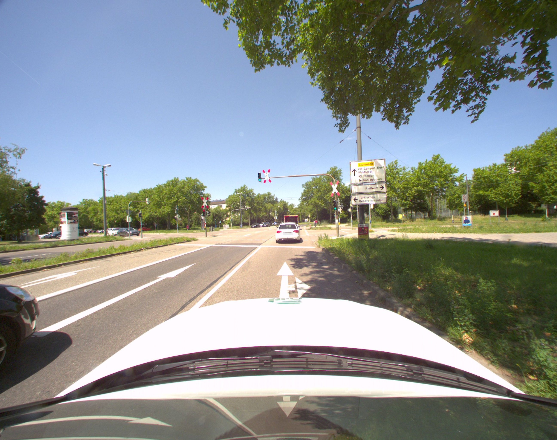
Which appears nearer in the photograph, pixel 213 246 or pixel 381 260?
pixel 381 260

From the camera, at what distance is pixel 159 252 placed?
36.8 feet

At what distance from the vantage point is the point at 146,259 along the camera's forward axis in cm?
924

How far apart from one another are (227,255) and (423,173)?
1999 inches

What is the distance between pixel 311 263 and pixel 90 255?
10099mm

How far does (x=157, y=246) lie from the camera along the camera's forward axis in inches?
550

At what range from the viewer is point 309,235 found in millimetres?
19767

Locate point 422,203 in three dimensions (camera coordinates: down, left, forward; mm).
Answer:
(-3712, -34462, 51417)

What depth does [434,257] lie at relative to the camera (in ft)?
22.3

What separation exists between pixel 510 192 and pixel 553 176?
8.79 metres

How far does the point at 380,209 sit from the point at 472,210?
69.0 ft

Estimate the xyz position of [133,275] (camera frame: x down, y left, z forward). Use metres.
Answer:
(1.70, 4.54, 6.35)

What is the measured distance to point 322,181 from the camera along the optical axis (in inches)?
2169

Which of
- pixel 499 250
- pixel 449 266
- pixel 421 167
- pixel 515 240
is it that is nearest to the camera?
pixel 449 266

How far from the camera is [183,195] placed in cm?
5979

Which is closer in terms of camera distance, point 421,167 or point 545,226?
point 545,226

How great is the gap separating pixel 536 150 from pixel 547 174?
2650 centimetres

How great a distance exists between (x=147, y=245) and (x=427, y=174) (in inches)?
2056

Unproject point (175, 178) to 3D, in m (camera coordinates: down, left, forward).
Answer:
(-12.00, 32.16, 62.66)

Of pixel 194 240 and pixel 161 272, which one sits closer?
pixel 161 272

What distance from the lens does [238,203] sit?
75314 millimetres

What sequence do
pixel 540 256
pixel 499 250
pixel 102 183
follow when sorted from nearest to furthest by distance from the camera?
1. pixel 540 256
2. pixel 499 250
3. pixel 102 183

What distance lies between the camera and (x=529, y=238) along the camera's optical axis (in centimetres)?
1153
